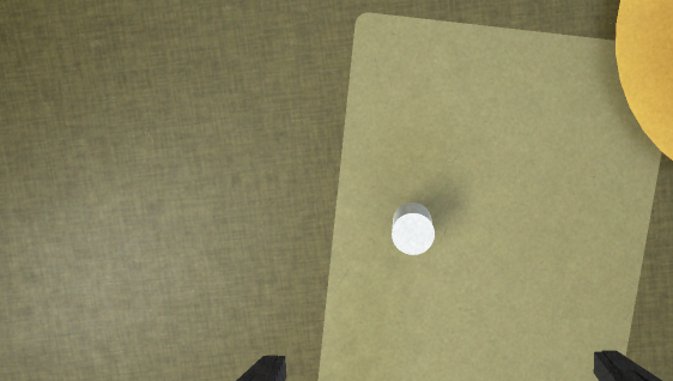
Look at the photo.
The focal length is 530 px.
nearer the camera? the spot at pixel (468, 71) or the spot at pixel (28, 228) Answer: spot at pixel (468, 71)
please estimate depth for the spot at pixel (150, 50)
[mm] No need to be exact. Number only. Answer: 382
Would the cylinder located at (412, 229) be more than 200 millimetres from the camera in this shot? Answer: yep
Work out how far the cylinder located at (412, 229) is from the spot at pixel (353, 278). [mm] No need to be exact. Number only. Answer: 71
